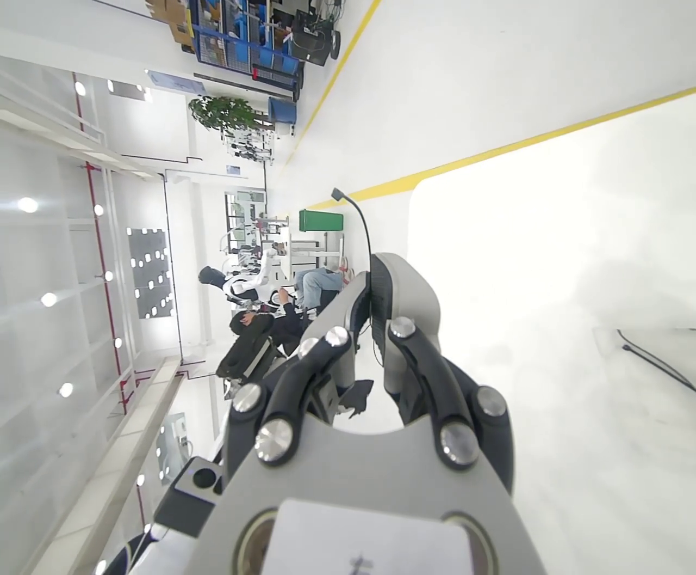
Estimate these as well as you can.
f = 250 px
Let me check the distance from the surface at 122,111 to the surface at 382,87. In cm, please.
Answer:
Around 650.9 centimeters, point to point.
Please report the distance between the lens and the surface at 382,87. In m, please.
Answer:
Looks like 1.920 meters.
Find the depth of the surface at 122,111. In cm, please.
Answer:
The surface at 122,111 sits about 513.7 centimeters away.
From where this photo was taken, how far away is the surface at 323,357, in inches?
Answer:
It's about 3.2 inches away.
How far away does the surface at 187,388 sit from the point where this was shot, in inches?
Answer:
The depth is 227.1 inches.
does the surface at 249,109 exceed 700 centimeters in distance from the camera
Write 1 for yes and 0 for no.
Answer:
0
